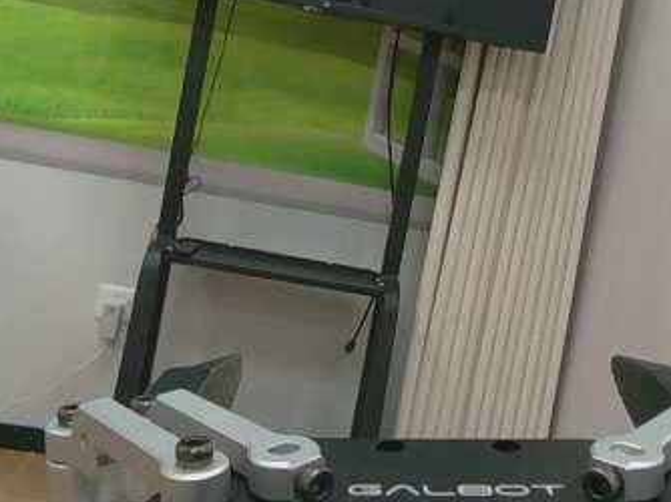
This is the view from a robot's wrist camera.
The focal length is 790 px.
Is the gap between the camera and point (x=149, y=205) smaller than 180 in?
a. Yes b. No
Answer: a.
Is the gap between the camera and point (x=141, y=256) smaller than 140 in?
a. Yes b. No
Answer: a.
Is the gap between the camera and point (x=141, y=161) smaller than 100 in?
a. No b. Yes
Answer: b.
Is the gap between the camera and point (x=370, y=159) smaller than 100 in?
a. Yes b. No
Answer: a.
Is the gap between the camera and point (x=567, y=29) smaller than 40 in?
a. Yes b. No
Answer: b.
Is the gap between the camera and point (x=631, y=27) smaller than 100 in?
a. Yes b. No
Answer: a.
